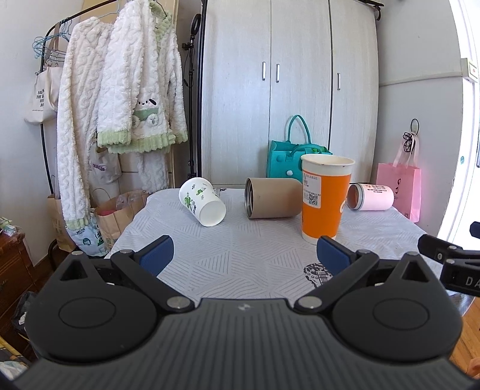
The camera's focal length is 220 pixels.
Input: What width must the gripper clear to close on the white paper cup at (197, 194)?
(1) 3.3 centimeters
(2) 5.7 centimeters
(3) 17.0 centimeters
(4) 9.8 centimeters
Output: 2
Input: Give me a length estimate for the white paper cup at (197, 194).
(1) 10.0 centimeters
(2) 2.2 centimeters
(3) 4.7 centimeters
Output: 1
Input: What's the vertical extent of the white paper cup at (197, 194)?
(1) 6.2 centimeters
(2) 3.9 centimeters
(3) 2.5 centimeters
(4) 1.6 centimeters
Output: 1
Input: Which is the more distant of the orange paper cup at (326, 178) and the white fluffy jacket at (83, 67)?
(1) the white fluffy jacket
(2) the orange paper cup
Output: 1
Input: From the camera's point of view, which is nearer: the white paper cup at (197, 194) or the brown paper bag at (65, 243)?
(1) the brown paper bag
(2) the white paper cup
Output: 2
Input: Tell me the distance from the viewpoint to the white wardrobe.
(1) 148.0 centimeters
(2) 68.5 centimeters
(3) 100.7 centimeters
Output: 3
